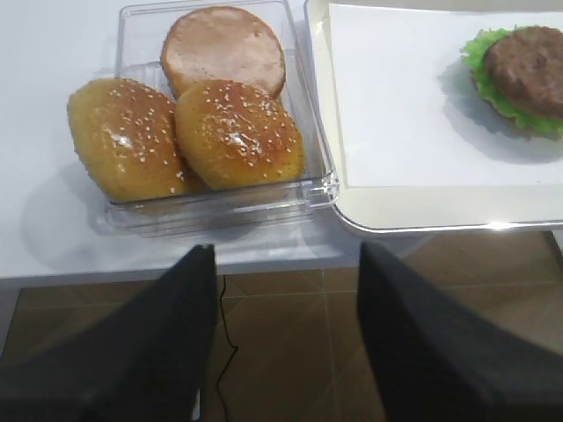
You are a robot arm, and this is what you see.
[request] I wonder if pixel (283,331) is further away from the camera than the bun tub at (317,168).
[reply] yes
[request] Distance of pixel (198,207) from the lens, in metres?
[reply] It's about 0.243 m away.
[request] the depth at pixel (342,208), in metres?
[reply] Its depth is about 0.267 m.
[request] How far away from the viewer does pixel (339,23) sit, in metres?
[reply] It's 0.367 m away.
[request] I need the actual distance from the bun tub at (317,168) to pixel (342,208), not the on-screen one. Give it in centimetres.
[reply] My estimate is 3.0 cm.
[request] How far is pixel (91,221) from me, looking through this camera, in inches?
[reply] It's 11.1 in away.
